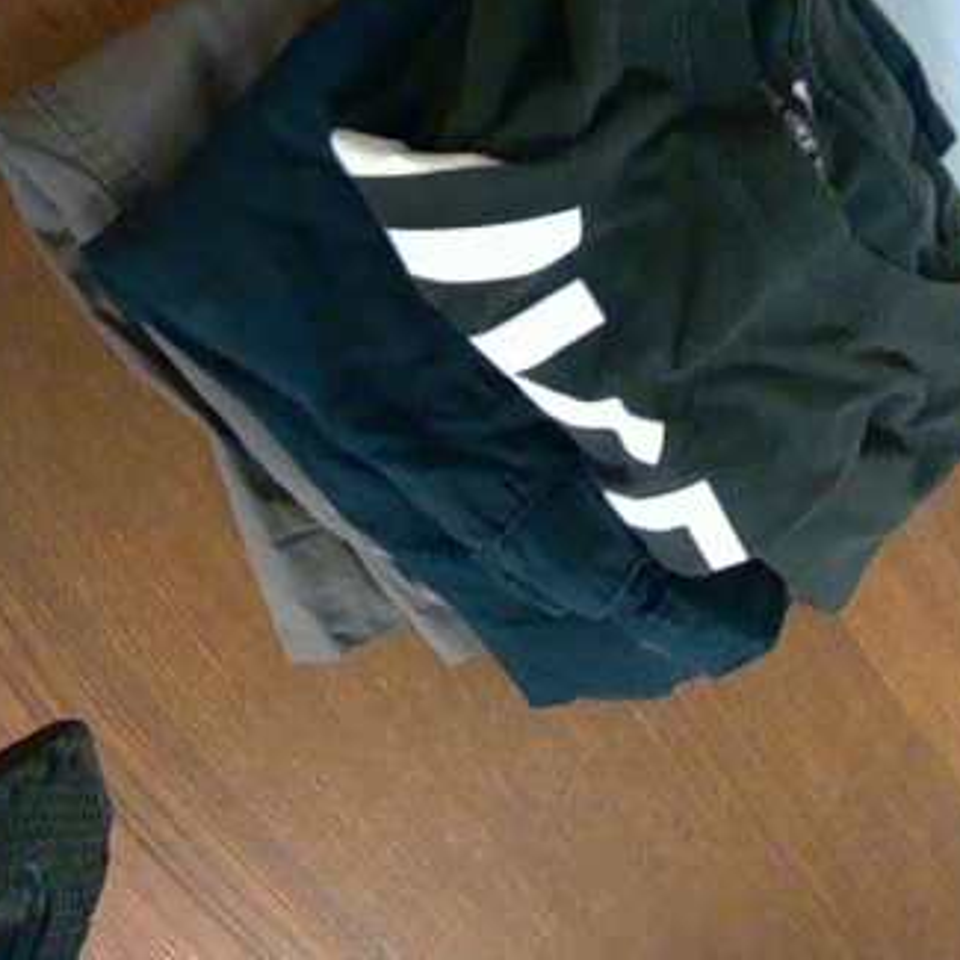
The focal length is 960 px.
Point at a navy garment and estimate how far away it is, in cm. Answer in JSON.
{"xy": [243, 261], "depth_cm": 28.0}
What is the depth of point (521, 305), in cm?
26.0
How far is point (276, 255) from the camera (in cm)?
28.1
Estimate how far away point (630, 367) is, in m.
0.27
